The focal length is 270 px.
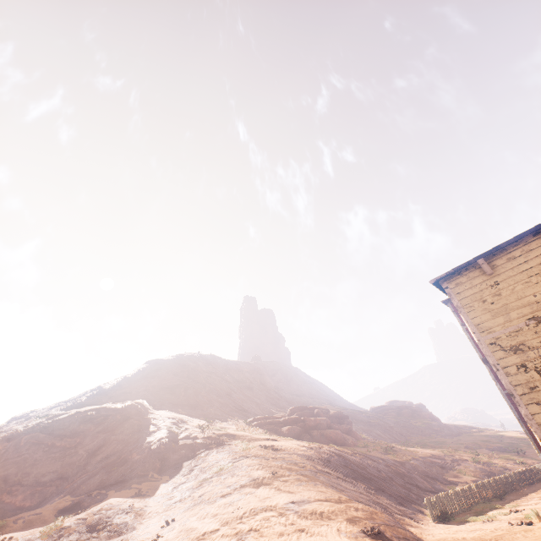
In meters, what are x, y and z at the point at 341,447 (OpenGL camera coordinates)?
(6.68, -16.57, -25.31)

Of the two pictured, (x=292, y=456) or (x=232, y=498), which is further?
(x=292, y=456)

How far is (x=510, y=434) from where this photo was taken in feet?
147

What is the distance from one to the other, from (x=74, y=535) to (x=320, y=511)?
11.3m

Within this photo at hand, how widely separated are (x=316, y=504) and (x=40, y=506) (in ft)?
62.2

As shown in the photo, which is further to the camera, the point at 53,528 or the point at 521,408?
the point at 53,528

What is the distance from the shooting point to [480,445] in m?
39.1

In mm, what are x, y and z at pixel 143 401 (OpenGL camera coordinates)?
(-14888, -15383, -31656)

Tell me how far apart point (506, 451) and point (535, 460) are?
8.93 m

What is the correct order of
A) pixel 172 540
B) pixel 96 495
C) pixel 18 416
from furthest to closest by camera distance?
1. pixel 18 416
2. pixel 96 495
3. pixel 172 540

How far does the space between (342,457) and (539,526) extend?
10.8 m

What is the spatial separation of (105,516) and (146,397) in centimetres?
2220

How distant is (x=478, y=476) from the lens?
949 inches

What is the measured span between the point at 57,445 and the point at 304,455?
65.3 ft

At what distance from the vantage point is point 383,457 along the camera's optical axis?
79.7ft

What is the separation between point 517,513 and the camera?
1312 centimetres

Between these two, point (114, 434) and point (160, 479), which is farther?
point (114, 434)

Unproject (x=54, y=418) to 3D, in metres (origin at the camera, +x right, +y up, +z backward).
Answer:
(-19.72, -13.55, -24.70)

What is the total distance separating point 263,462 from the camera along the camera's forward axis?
52.4 ft

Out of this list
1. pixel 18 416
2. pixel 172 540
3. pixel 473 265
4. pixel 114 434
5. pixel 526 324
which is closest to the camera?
pixel 526 324

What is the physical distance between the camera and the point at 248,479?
14.1 meters

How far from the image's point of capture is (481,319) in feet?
25.2

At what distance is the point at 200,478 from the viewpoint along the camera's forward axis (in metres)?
15.9
